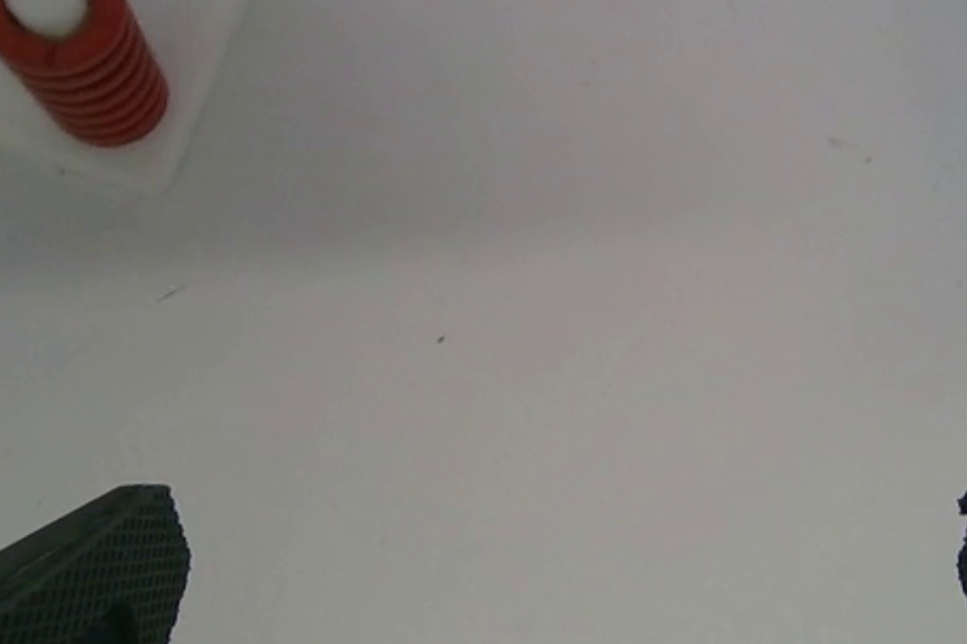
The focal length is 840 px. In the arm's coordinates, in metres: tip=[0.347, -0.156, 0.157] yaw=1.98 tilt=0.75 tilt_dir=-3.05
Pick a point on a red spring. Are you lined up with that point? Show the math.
Red spring: at (99, 84)
Where the gripper would land, going straight down: (419, 497)
Gap right in the image ≈ -0.081 m
Gap up in the image ≈ 0.093 m
Image right, in the arm's axes = (cos(yaw), sin(yaw)) = (cos(1.98), sin(1.98)) = (-0.398, 0.917)
Image up, in the arm's axes = (-sin(yaw), cos(yaw)) = (-0.917, -0.398)
Move = gap right × image right + gap up × image up = -0.081 × (-0.398, 0.917) + 0.093 × (-0.917, -0.398) = (-0.053, -0.111) m
New position = tip + move = (0.347, -0.156) + (-0.053, -0.111) = (0.294, -0.267) m
Length of the move = √((-0.053)² + (-0.111)²) = 0.123 m
Lined up (within 0.02 m)? 0.123 ≥ 0.02, so no
